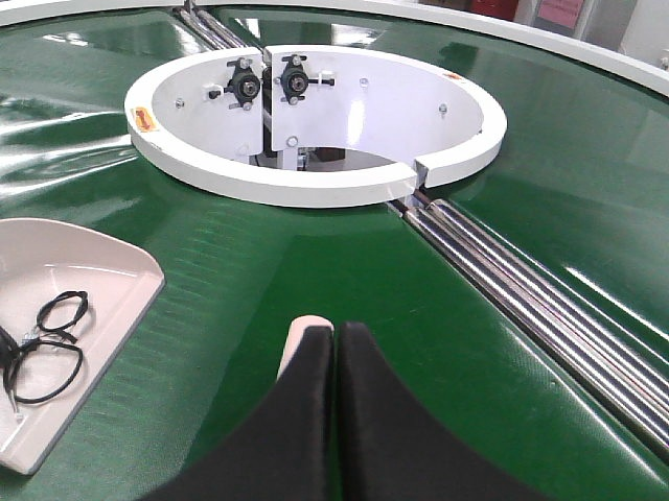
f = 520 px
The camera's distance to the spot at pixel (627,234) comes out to 70 centimetres.
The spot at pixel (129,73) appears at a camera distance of 100 centimetres.
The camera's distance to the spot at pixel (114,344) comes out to 47 centimetres.
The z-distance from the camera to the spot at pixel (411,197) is 72 centimetres.
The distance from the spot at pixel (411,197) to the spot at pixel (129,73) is 63 centimetres.
